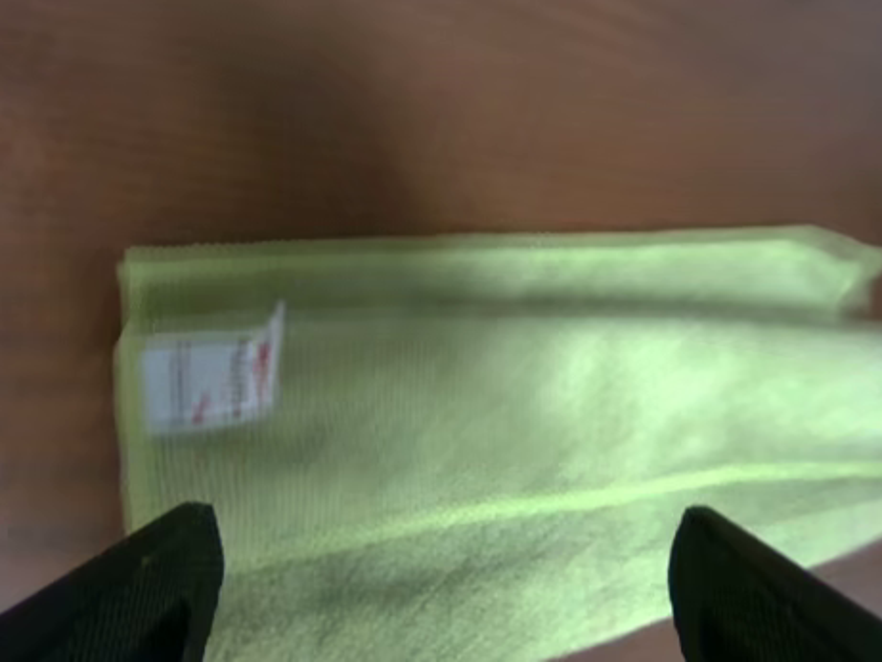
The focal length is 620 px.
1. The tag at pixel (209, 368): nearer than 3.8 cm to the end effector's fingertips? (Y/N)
N
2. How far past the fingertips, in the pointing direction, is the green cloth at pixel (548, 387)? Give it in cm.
9.4 cm
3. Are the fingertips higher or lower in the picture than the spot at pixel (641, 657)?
Higher
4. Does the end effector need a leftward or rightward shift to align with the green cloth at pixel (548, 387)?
Right
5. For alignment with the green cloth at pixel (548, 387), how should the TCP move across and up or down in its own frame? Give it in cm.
3.4 cm to the right, then 3.2 cm down
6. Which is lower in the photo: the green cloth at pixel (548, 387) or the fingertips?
The fingertips
